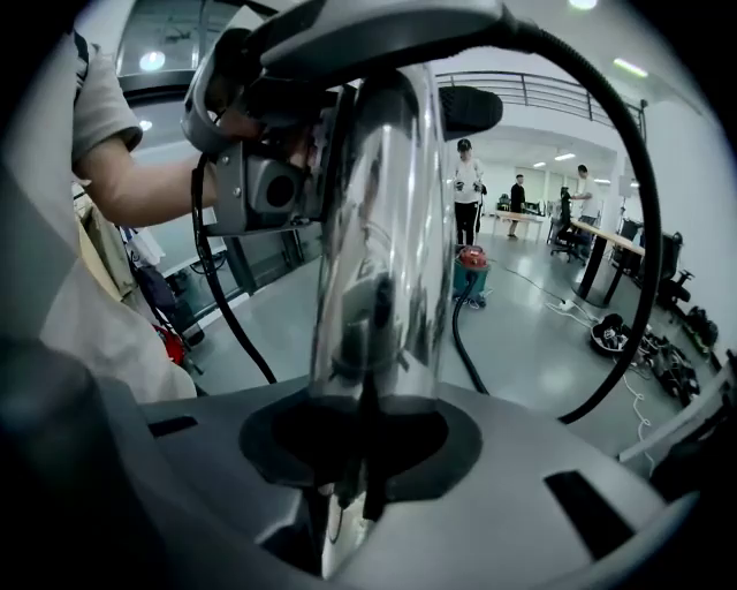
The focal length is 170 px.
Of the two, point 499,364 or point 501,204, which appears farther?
point 501,204

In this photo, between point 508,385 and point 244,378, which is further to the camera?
point 244,378

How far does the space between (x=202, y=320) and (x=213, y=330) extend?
0.21 metres

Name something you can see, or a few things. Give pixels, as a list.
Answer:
- chrome tube (374, 229)

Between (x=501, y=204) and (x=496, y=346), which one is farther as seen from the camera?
(x=501, y=204)

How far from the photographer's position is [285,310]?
1.67m

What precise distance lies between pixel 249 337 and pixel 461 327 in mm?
1767

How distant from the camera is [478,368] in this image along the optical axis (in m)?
0.90

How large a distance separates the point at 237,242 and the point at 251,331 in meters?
1.07

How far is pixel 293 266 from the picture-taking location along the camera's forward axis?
8.333ft

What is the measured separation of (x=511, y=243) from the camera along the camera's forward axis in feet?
9.35

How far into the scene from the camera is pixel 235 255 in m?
1.74

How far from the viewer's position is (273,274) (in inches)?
90.46

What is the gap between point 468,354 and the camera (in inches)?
39.42

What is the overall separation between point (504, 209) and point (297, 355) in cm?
904.4

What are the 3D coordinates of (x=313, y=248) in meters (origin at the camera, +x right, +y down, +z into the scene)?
(-0.833, -0.688, 2.831)

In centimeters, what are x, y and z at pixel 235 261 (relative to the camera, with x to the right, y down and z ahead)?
(-149.0, -32.9, 175.7)

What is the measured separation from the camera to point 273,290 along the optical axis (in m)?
2.07
